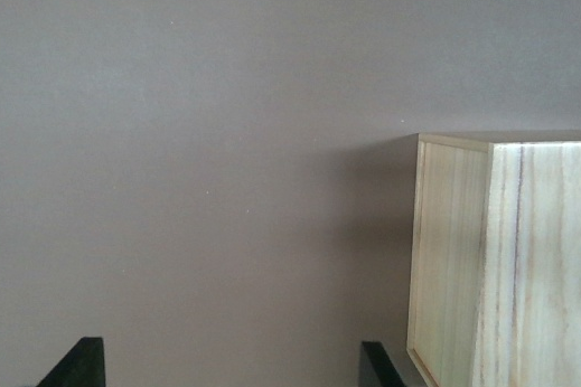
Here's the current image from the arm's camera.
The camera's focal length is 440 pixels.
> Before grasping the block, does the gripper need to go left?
no
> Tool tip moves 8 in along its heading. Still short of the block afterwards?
yes
